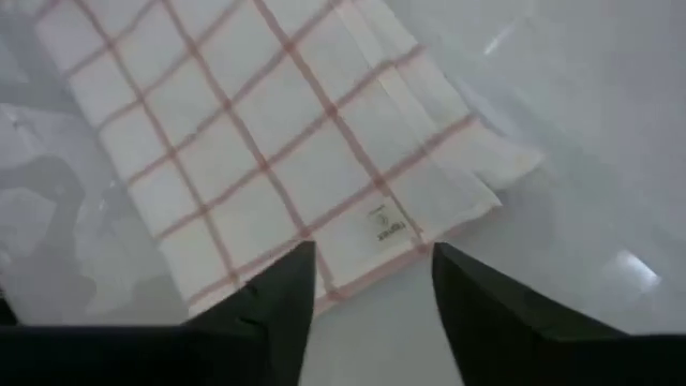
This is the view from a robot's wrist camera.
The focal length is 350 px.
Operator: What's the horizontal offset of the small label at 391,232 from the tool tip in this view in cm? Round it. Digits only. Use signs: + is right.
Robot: 2
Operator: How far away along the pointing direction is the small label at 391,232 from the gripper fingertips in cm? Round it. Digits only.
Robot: 12
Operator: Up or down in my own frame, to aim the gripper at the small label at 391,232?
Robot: down
